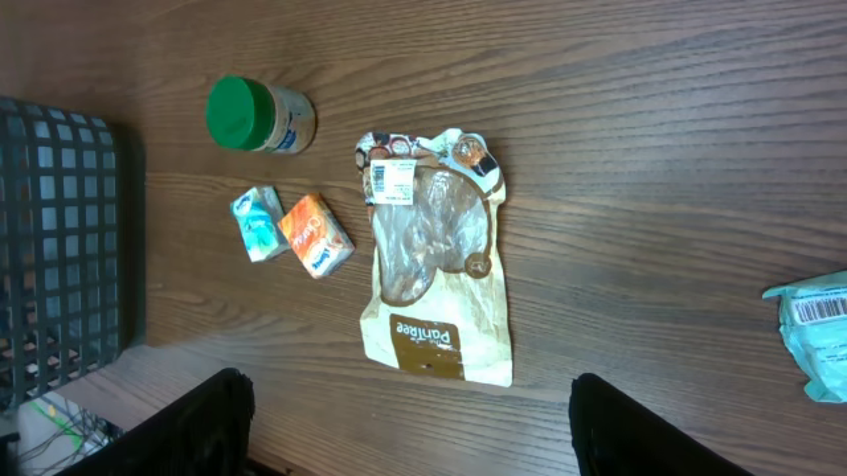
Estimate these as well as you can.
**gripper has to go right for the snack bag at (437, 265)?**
yes

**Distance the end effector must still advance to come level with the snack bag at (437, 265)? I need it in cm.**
25.5

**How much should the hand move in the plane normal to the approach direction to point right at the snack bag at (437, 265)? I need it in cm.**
right by 1.4 / down by 10.5

